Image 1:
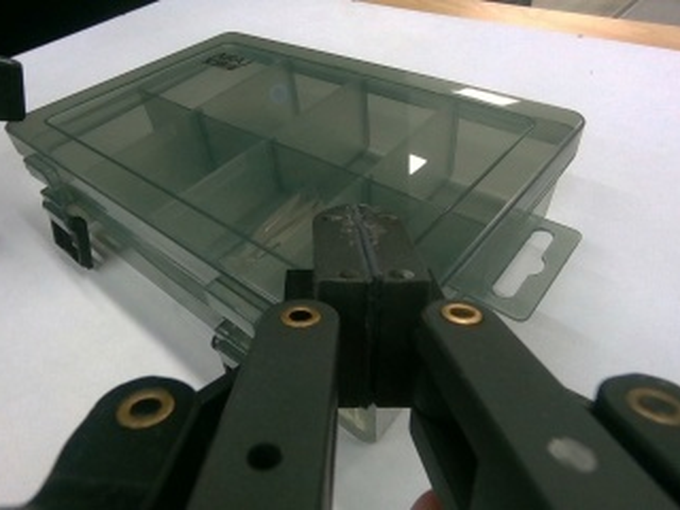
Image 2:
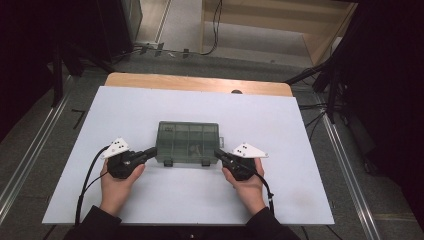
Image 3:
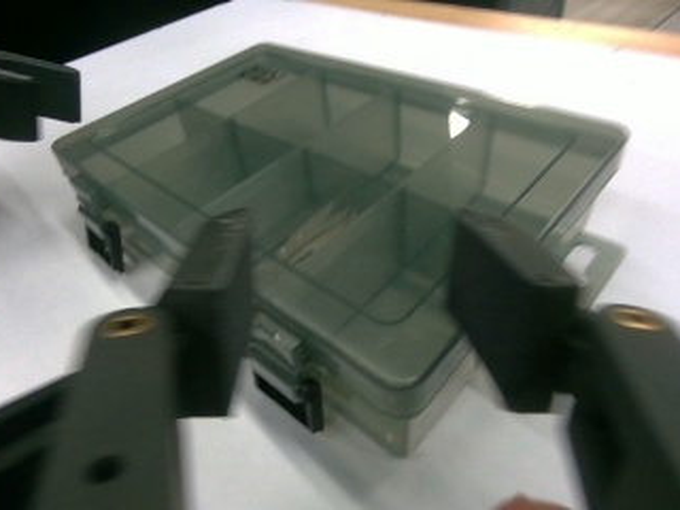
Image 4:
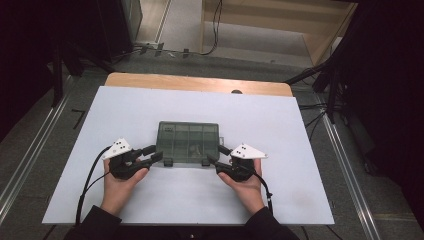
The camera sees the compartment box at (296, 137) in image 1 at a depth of 0.20 m.
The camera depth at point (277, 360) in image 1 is 0.06 m.
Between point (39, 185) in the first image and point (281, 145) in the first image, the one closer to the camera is point (281, 145) in the first image.
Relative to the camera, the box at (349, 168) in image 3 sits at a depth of 0.17 m.
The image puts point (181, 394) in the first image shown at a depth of 0.06 m.
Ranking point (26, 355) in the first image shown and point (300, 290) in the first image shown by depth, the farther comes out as point (26, 355) in the first image shown.
